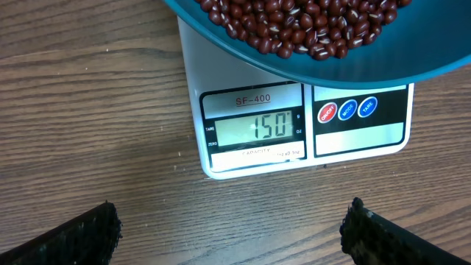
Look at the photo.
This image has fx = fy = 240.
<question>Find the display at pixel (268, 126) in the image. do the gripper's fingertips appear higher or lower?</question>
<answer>Lower.</answer>
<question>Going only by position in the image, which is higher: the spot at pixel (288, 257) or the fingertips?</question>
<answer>The fingertips.</answer>
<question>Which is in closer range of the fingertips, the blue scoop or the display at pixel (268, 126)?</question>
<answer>The display.</answer>
